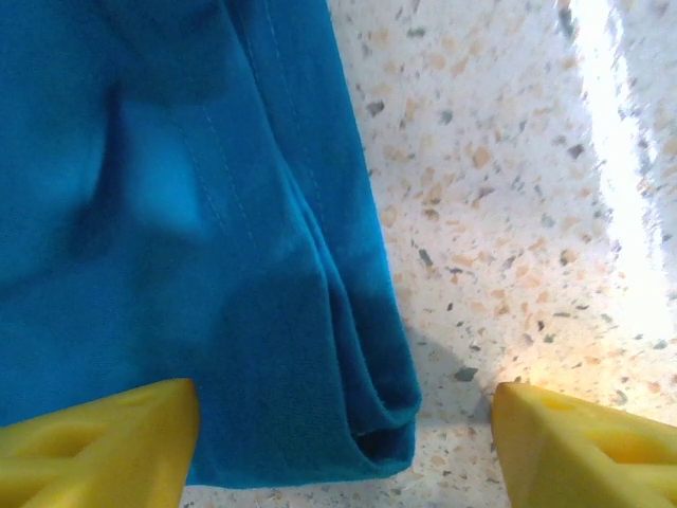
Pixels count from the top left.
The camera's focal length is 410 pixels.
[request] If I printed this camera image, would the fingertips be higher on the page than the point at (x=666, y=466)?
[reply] Yes.
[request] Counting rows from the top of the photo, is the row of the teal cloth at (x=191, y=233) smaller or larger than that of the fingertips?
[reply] The row number is smaller for the teal cloth at (x=191, y=233).
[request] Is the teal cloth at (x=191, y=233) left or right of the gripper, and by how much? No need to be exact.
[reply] Probably 0.03 m left.
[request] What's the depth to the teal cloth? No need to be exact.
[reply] Somewhere near 0.09 m.
